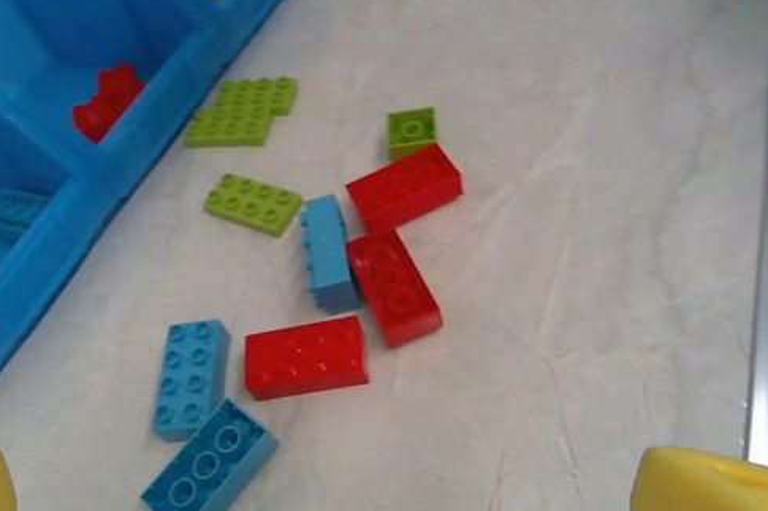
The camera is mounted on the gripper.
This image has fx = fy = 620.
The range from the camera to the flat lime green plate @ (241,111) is 18.5 inches.
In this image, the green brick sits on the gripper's left.
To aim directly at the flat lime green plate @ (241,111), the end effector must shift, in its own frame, down.
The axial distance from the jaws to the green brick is 12.3 inches.
